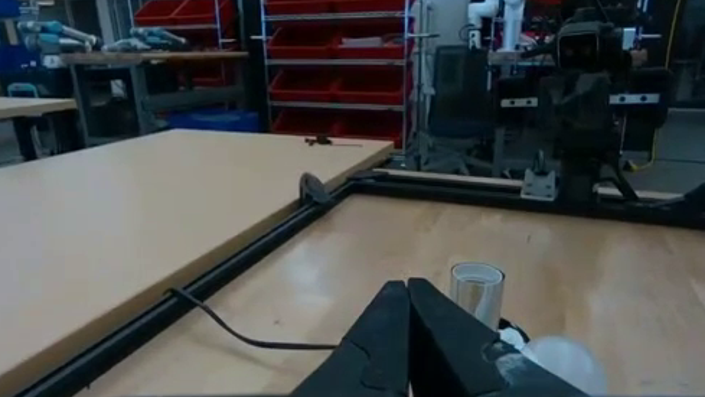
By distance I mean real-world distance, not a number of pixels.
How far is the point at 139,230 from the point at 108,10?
510.1 centimetres

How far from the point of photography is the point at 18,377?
1.181 feet

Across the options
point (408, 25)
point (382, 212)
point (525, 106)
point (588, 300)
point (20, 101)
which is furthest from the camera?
point (408, 25)

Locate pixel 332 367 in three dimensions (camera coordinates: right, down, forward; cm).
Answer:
(-0.3, 2.4, 6.5)

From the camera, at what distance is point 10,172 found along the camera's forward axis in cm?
98.6

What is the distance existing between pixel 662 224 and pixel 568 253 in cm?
20.2

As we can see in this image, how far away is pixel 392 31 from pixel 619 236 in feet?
10.70

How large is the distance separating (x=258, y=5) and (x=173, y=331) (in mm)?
3971

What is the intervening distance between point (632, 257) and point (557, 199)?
17.1 centimetres

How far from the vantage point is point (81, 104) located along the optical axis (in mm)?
3578

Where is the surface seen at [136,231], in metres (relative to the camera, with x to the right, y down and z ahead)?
(-0.297, 0.046, 0.648)

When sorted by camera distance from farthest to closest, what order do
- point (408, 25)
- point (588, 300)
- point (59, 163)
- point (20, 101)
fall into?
point (408, 25)
point (20, 101)
point (59, 163)
point (588, 300)

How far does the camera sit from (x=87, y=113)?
3581mm

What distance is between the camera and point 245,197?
2.609ft

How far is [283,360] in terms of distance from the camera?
37.7 centimetres

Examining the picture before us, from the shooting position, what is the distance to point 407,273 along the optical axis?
0.52 m

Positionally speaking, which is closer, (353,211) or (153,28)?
(353,211)

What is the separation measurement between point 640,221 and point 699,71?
5470 mm

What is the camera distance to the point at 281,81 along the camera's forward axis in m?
3.95

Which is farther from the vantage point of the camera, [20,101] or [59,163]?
[20,101]

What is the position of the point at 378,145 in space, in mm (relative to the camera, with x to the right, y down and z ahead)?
(68, -135, 1209)

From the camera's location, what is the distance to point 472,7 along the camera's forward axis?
3.08 meters

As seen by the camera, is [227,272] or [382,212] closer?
[227,272]
